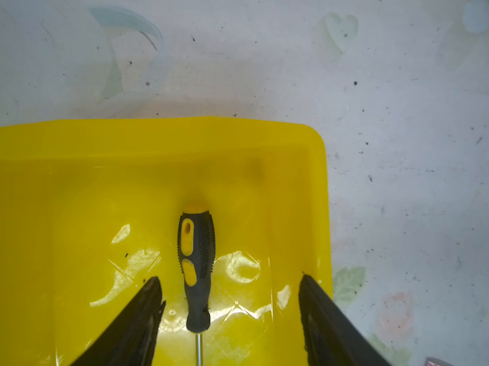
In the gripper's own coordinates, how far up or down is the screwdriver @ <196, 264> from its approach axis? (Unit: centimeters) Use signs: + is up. -3.3
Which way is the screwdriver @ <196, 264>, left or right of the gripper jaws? left
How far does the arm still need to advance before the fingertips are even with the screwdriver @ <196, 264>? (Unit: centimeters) 4.2
